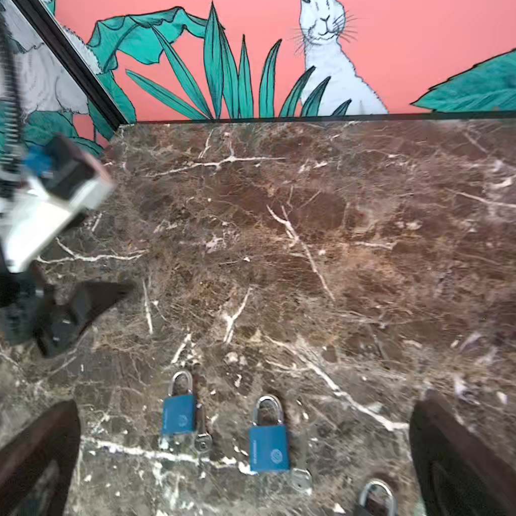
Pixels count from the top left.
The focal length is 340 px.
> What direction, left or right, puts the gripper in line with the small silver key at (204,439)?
Left
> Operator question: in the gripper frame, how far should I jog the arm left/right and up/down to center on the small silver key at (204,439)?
3.6 centimeters left, then 25.8 centimeters down
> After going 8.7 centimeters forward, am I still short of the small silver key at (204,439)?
Yes
